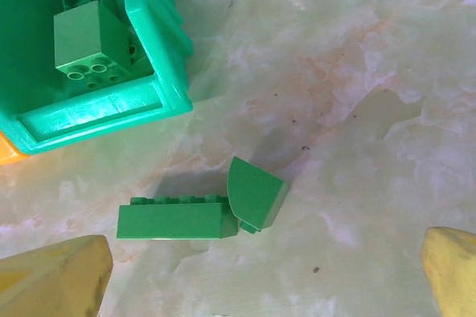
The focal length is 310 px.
How far away from the fingertips is the green lego at 256,192?
1) 3.6 cm
2) 7.6 cm

2) 7.6 cm

On which side, left or right, of the fingers is the green brick at 90,35?
1) left
2) right

1) left

how far away is the green brick at 90,35 from the camera in this shot
1) 8.7 cm
2) 18.6 cm

2) 18.6 cm

